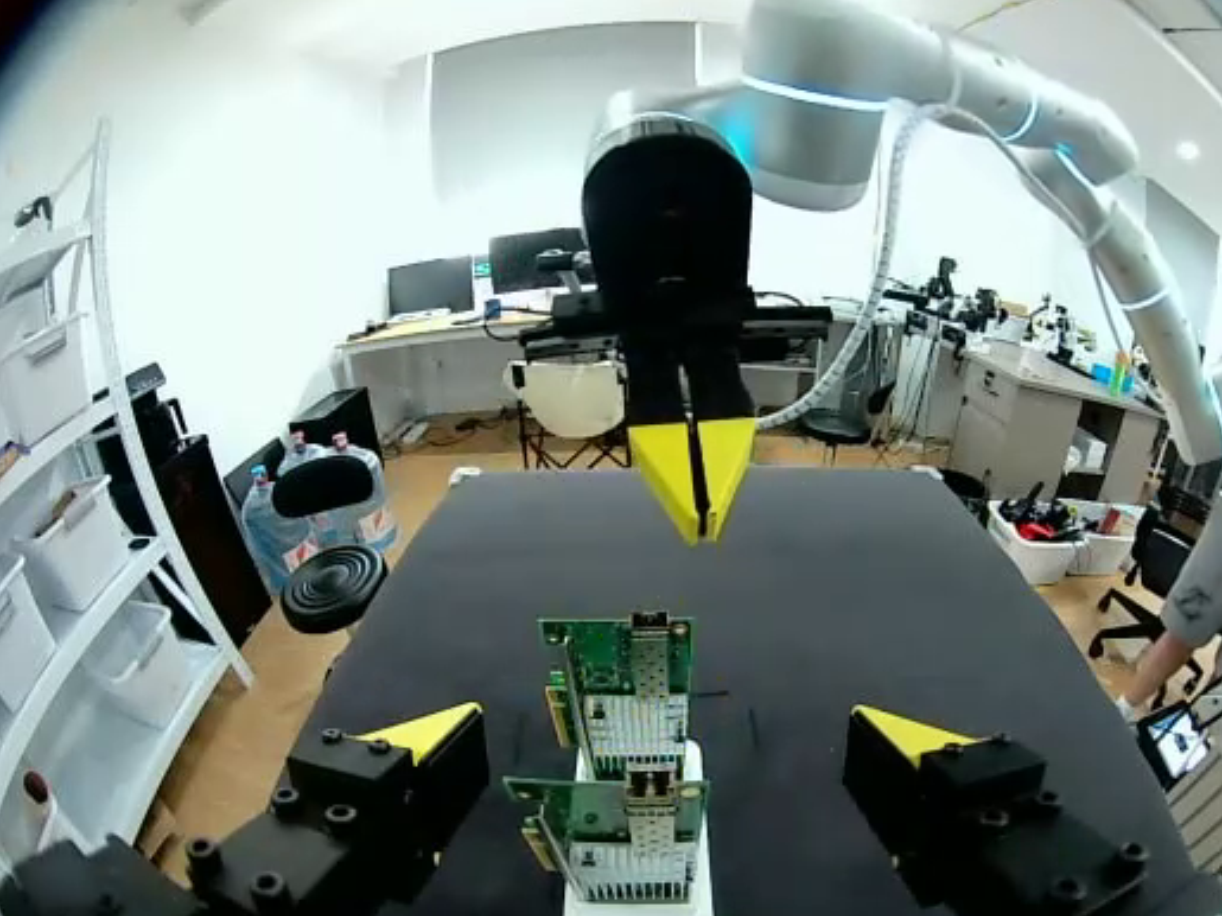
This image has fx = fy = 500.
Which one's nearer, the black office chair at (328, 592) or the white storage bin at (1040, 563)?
the black office chair
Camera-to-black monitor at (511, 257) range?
approximately 243.1 cm
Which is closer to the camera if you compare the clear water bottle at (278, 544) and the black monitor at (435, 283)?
the clear water bottle
